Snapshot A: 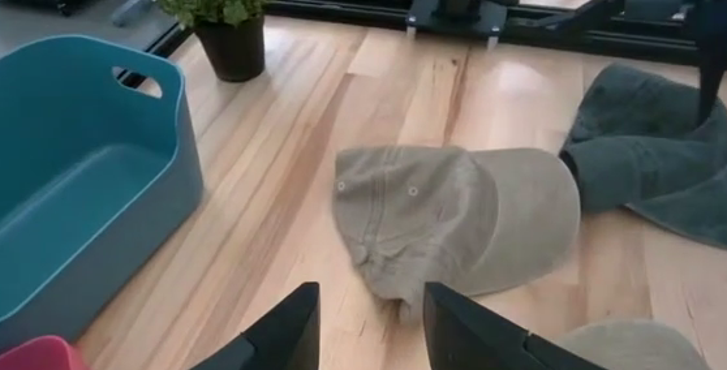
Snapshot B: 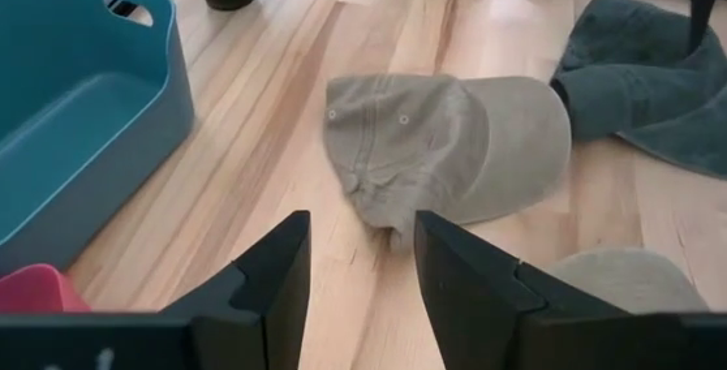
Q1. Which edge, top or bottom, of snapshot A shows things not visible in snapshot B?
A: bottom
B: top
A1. B

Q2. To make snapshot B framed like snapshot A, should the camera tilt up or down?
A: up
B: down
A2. A

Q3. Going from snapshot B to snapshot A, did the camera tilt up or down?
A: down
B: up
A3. B

